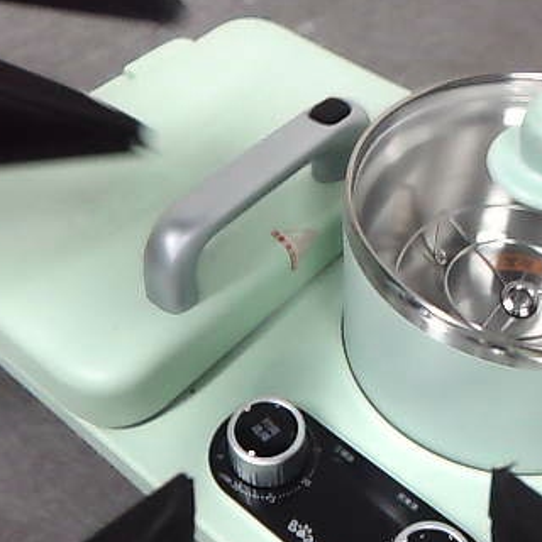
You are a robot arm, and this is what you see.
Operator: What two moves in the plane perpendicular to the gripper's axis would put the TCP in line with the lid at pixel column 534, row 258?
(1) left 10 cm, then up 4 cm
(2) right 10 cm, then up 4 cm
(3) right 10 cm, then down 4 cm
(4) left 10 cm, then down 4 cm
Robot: (3) right 10 cm, then down 4 cm
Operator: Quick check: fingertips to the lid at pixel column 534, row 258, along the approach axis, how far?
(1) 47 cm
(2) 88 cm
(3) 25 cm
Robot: (3) 25 cm
